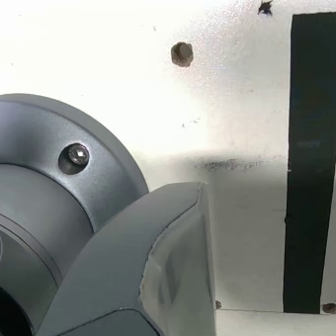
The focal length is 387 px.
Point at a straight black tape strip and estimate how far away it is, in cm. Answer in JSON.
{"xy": [316, 163], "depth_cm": 16.4}
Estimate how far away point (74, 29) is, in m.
0.15
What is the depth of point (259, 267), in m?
0.20
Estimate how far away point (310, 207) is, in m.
0.18
